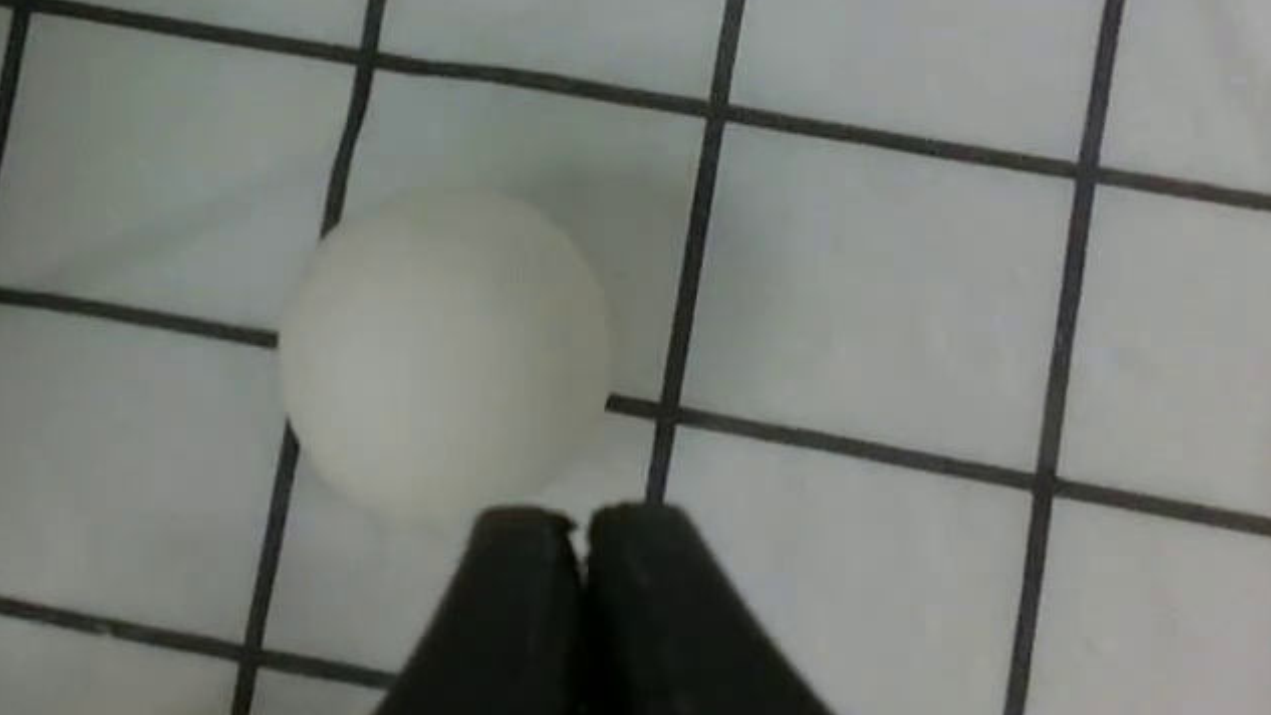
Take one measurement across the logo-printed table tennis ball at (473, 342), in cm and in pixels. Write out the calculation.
Actual size ≈ 4.0 cm
Opposite edges: (285, 406), (605, 299)
Size in pixels = √((605 − 285)² + (406 − 299)²) = 337 px
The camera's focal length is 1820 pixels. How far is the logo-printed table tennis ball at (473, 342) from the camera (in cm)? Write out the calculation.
Depth = focal length × actual size ÷ size in pixels = 1820 × 4.0 ÷ 337 = 21.6 cm
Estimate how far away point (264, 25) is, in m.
0.24
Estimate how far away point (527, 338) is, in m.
0.21
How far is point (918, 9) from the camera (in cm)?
23.8
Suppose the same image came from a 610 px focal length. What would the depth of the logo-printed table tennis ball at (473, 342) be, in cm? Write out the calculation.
Depth = focal length × actual size ÷ size in pixels = 610 × 4.0 ÷ 337 = 7.2 cm
